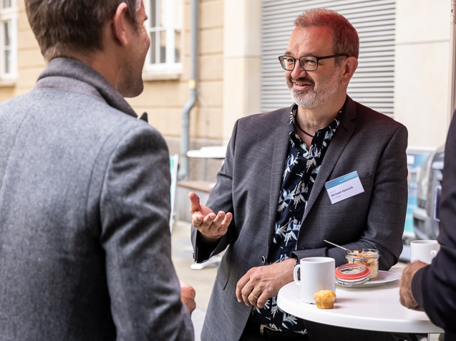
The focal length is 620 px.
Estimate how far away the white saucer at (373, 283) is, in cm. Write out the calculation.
Opposite edges: (336, 285), (400, 275)
Actual size ~ 20.0 cm
Size in the image = sqrt((400 - 336)**2 + (285 - 275)**2) = 65 px
Distance from the camera = focal length * actual size / size in the image = 620 * 20.0 / 65 = 190.8 cm
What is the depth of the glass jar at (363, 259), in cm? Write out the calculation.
Opposite edges: (345, 256), (379, 256)
Actual size ~ 10.3 cm
Size in the image = 379 - 345 = 34 px
Distance from the camera = focal length * actual size / size in the image = 620 * 10.3 / 34 = 187.8 cm
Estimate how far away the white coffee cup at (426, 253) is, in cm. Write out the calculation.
Opposite edges: (410, 249), (439, 249)
Actual size ~ 8.6 cm
Size in the image = 439 - 410 = 29 px
Distance from the camera = focal length * actual size / size in the image = 620 * 8.6 / 29 = 183.9 cm
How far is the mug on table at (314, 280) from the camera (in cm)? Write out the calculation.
Opposite edges: (313, 256), (313, 303)
Actual size ~ 12.8 cm
Size in the image = 303 - 256 = 47 px
Distance from the camera = focal length * actual size / size in the image = 620 * 12.8 / 47 = 168.9 cm
